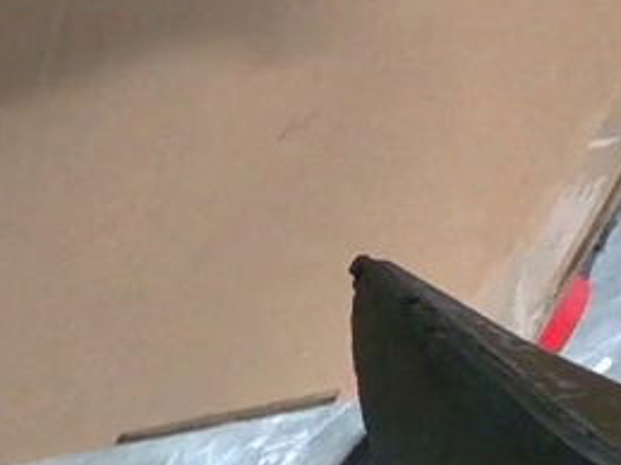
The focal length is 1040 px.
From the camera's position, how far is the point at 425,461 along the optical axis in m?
0.123

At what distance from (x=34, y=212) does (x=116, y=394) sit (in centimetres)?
5.3

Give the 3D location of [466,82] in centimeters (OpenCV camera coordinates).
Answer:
(2.9, -2.9, 20.8)

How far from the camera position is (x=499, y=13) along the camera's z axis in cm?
20.2

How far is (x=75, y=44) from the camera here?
153 millimetres

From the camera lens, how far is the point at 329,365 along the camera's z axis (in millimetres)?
241

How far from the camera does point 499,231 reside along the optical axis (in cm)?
24.7

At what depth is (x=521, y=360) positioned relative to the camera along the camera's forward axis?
0.360 ft

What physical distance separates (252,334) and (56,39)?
8.9 centimetres

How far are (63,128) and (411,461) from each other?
7.4cm

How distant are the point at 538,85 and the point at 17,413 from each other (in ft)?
0.404

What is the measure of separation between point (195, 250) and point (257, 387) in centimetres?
4.9

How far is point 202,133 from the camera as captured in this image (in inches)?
7.00

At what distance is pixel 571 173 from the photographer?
0.249 metres

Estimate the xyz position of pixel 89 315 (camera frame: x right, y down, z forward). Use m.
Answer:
(-0.041, 0.015, 0.189)

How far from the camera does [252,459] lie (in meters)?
0.376

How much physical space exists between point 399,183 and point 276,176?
32 mm

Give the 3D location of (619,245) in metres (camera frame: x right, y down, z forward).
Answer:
(0.112, 0.004, 0.420)
